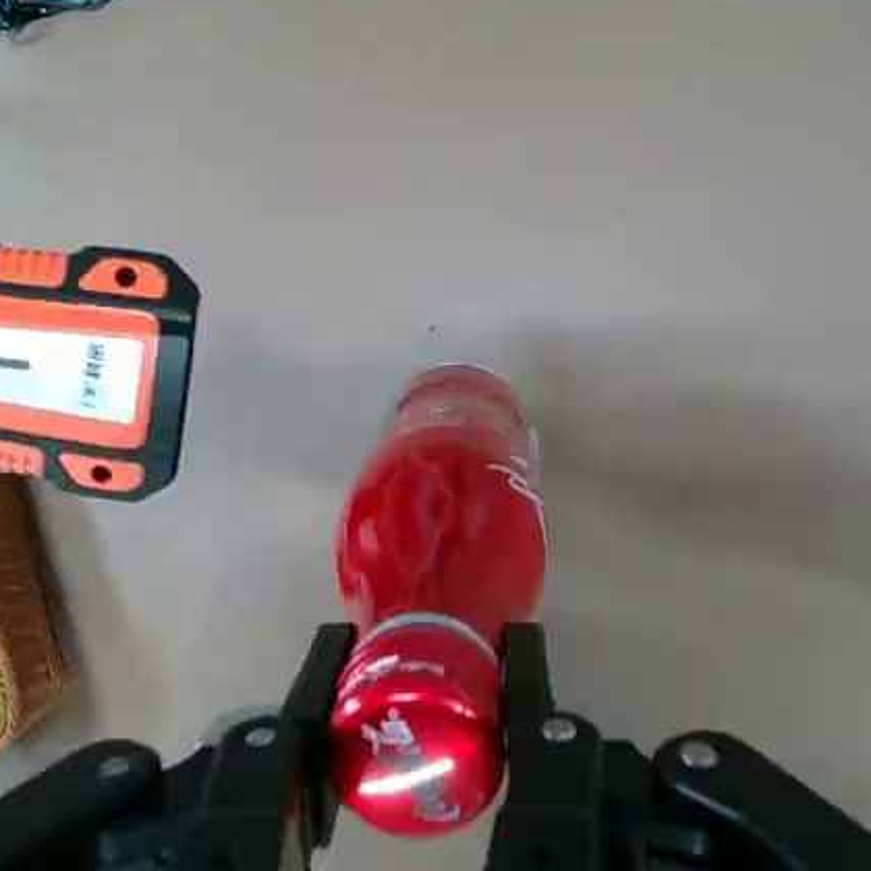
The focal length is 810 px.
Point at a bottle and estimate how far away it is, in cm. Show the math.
Position in the image: (442, 534)
Edges: (346, 598), (536, 602)
Size in pixels = √((536 - 346)² + (602 - 598)²) = 190 px
Real size ≈ 4.0 cm
Depth = focal length · real size / size in pixels = 810 · 4.0 / 190 = 17.1 cm
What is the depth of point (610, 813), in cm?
9.8
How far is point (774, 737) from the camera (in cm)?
37.6
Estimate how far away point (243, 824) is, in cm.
8.7
